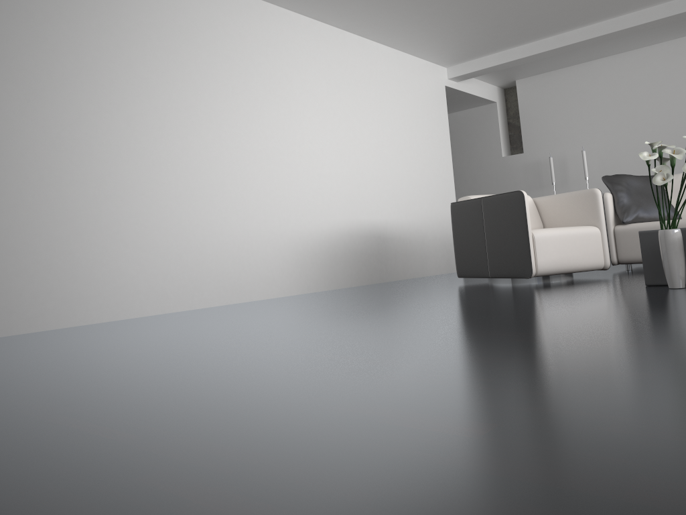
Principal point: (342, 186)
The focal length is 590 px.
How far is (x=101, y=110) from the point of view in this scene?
3.79 meters

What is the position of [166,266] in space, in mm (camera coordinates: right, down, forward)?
(-1198, 542, 4005)

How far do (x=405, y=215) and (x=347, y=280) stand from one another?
1.19 metres

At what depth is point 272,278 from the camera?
4715mm

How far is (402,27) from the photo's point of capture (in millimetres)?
5890

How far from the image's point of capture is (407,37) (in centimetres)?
618

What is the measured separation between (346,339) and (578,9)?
483cm

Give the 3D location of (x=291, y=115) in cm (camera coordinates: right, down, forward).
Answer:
(-45, -62, 512)

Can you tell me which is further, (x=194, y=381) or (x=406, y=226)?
(x=406, y=226)

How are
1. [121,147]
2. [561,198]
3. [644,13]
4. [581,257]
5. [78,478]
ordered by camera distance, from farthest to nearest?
[644,13] > [561,198] > [581,257] > [121,147] > [78,478]

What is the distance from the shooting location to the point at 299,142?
16.9 ft

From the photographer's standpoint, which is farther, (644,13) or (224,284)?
(644,13)

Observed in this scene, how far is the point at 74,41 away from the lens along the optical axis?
372 centimetres

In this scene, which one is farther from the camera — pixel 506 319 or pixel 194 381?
pixel 506 319

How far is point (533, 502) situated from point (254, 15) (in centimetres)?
470

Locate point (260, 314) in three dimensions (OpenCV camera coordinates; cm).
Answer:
(-47, 73, 337)

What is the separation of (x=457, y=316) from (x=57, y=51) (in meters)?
2.85

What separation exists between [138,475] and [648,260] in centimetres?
321

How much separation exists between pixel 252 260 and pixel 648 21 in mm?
4506

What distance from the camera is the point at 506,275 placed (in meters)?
4.25

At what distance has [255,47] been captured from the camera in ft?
16.1

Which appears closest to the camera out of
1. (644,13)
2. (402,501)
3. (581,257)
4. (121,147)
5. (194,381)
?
(402,501)

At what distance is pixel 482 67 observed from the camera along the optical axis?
7.01 m
